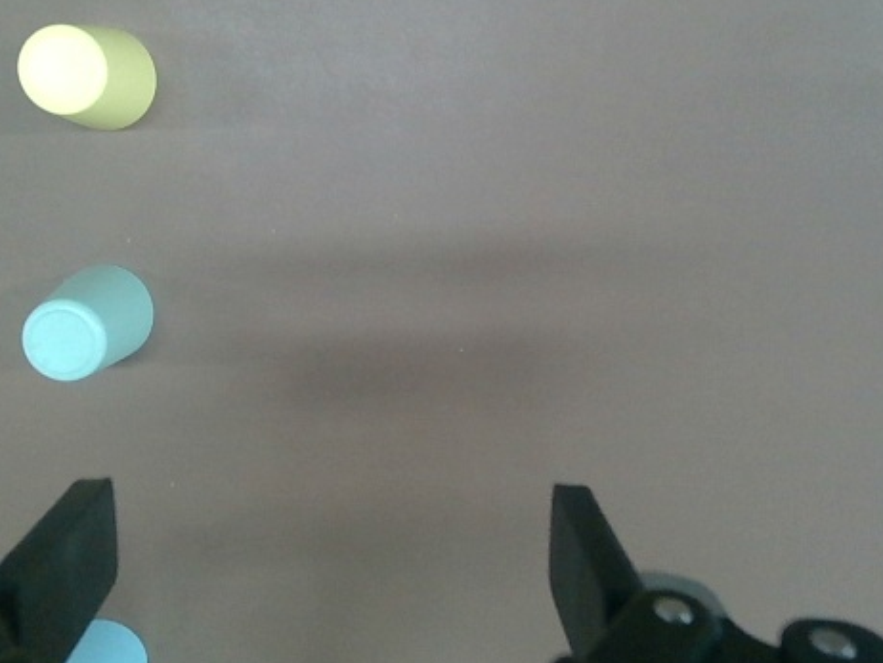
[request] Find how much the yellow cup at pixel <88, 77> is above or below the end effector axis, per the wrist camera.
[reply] Seen from the wrist camera, the yellow cup at pixel <88, 77> sits off the gripper axis vertically, at 0.122m up.
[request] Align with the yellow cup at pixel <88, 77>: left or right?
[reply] Relative to my fingers, the yellow cup at pixel <88, 77> is on my left.
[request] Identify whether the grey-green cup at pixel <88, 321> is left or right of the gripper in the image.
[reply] Measured against the claw, the grey-green cup at pixel <88, 321> lies left.
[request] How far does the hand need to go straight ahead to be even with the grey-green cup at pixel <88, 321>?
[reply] The remaining forward travel before the fingers are even with the grey-green cup at pixel <88, 321> is 0.323m.
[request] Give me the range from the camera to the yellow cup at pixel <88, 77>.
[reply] From the viewpoint of this photo, the yellow cup at pixel <88, 77> is 0.470m away.
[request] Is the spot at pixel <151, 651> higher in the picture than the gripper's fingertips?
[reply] No.
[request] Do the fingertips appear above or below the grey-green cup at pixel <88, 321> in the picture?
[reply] In the picture, the fingertips are below the grey-green cup at pixel <88, 321>.
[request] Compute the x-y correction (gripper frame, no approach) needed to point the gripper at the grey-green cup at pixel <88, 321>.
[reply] To center the grey-green cup at pixel <88, 321> on the tool axis, the gripper moves 0.184m left and 0.037m down.
